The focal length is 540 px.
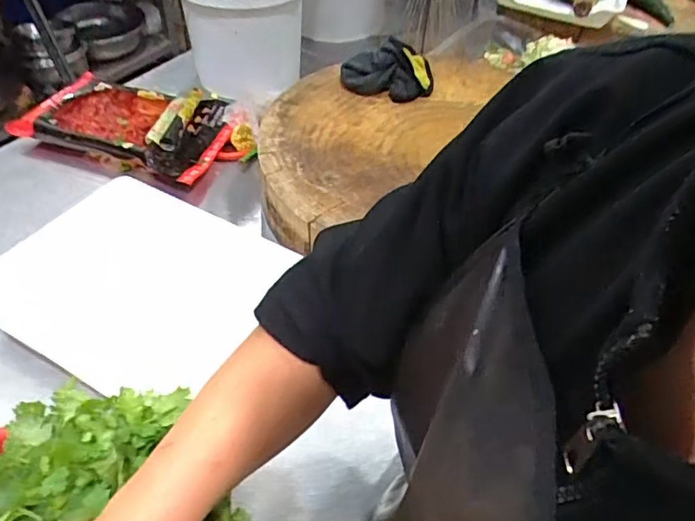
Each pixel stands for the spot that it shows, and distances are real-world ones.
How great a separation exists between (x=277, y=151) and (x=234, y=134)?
0.566 feet

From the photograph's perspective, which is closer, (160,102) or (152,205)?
(152,205)

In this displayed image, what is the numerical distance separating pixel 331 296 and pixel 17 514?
23.9 cm

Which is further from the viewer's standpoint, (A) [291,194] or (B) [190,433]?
(A) [291,194]

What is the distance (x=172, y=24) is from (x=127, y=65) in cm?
34.3

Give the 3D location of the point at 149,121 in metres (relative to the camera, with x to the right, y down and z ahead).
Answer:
(-0.317, -0.221, 0.870)

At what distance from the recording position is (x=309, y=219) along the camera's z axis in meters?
0.590

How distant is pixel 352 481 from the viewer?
502mm

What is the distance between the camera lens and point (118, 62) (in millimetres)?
2005

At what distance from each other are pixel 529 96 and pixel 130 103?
77.7 cm

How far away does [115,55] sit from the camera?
196.8 centimetres

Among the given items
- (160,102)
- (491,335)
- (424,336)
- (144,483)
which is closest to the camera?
(491,335)

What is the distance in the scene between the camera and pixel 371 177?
63.9 centimetres

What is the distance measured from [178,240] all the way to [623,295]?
53.1cm

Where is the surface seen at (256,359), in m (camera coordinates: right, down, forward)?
(-0.058, 0.063, 0.345)

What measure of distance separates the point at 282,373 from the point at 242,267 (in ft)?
0.989

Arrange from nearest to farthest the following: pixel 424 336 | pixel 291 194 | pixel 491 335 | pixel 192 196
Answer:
pixel 491 335, pixel 424 336, pixel 291 194, pixel 192 196

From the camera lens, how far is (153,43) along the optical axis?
2.126m

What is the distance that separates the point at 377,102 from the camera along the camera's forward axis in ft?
2.416

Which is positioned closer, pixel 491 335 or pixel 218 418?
pixel 491 335

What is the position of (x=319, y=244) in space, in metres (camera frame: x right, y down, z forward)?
(-0.020, -0.011, 0.378)

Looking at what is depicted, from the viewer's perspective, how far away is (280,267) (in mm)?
622

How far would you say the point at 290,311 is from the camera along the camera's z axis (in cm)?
35.2
